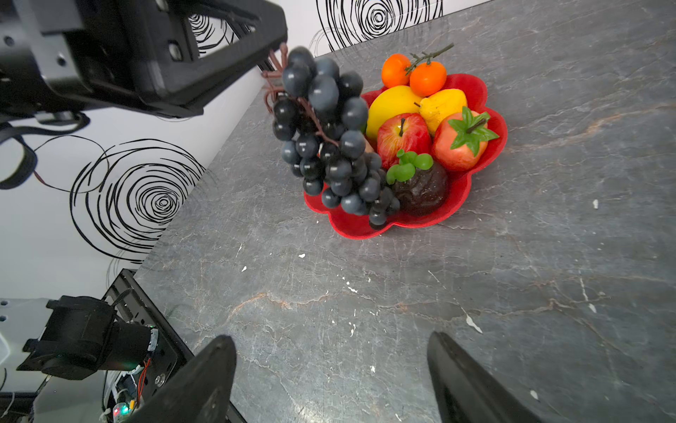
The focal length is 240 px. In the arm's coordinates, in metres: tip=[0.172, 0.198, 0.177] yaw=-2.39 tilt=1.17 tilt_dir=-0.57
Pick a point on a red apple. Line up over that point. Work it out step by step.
Red apple: at (402, 133)
Going straight down, the gripper lands at: (422, 373)
Offset right in the picture ≈ 0.043 m (measured parallel to the ground, though from here the point appears left of the landing spot)
Offset up in the picture ≈ 0.220 m
Picture right, in the arm's axes = (cos(yaw), sin(yaw)) = (cos(-2.39), sin(-2.39)) = (-0.731, -0.683)
Picture up, in the arm's axes = (-sin(yaw), cos(yaw)) = (0.683, -0.731)
Move = offset right · picture right + offset up · picture up = 0.043 · (-0.731, -0.683) + 0.220 · (0.683, -0.731) = (0.119, -0.190) m
Target = tip + move = (0.172, 0.198) + (0.119, -0.190) = (0.291, 0.008) m
Length of the move = √(0.119² + (-0.190)²) = 0.224 m
Lined up before moving (within 0.02 m)? 0.224 ≥ 0.02, so no
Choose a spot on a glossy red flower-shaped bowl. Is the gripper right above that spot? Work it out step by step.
Glossy red flower-shaped bowl: at (350, 225)
Going straight down, the gripper lands at: (422, 373)
Offset right in the picture ≈ -0.044 m
Offset up in the picture ≈ 0.141 m
Picture right, in the arm's axes = (cos(yaw), sin(yaw)) = (cos(-2.39), sin(-2.39)) = (-0.731, -0.683)
Picture up, in the arm's axes = (-sin(yaw), cos(yaw)) = (0.683, -0.731)
Move = offset right · picture right + offset up · picture up = -0.044 · (-0.731, -0.683) + 0.141 · (0.683, -0.731) = (0.128, -0.073) m
Target = tip + move = (0.172, 0.198) + (0.128, -0.073) = (0.300, 0.125) m
Length of the move = √(0.128² + (-0.073)²) = 0.147 m
Lined up (within 0.02 m)? 0.147 ≥ 0.02, so no
